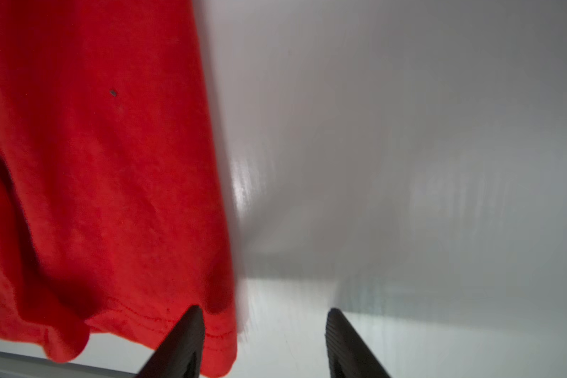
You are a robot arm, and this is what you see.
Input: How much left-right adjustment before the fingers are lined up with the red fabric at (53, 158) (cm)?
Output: Looks like 8.6 cm to the left.
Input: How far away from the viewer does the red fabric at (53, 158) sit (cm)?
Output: The red fabric at (53, 158) sits about 9.9 cm away.
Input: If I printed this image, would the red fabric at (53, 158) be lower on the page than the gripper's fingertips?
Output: No.
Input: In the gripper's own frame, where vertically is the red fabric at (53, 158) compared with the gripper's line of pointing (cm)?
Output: Approximately 5.4 cm up.
